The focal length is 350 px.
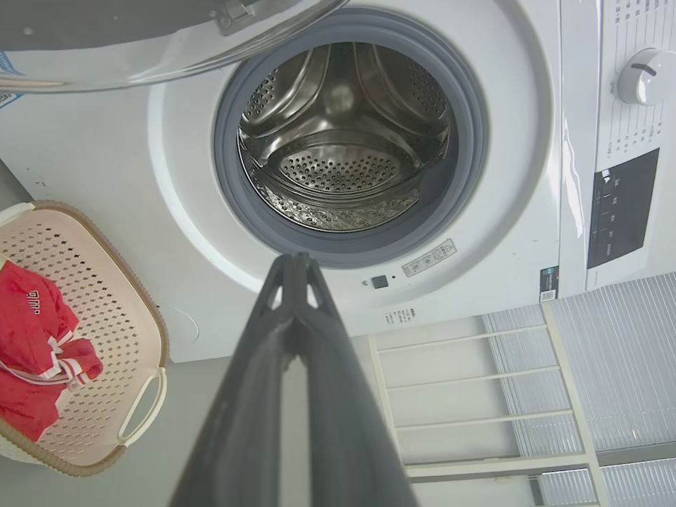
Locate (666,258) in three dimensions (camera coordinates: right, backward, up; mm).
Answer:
(495, -555, -8)

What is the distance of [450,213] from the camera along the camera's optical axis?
49.3 centimetres

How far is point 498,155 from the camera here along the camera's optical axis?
0.442 metres

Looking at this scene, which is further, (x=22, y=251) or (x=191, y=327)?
(x=191, y=327)

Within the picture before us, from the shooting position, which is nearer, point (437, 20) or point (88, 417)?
point (437, 20)

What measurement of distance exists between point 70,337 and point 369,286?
47.2 cm

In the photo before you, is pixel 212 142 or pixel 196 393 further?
pixel 196 393

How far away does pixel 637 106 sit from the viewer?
0.405 m

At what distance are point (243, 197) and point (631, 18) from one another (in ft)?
1.560

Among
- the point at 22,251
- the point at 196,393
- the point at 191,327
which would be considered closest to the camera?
the point at 22,251

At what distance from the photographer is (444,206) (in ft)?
1.603

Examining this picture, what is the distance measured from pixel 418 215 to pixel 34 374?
528 millimetres

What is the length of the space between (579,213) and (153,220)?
58.7 centimetres

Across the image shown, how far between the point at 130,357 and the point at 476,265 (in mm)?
546

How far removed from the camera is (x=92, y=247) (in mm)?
451

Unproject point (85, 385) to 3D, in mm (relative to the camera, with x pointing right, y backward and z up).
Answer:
(-386, -491, -204)

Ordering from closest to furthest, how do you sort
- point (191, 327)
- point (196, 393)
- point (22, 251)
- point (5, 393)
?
point (5, 393) → point (22, 251) → point (191, 327) → point (196, 393)

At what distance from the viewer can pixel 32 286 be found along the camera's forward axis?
0.424 m

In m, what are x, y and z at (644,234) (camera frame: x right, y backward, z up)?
(0.430, -0.517, 0.027)

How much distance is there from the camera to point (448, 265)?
1.787 feet

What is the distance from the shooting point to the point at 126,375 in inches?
19.68

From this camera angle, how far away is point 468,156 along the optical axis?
44.2 centimetres

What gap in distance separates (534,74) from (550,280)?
297 mm
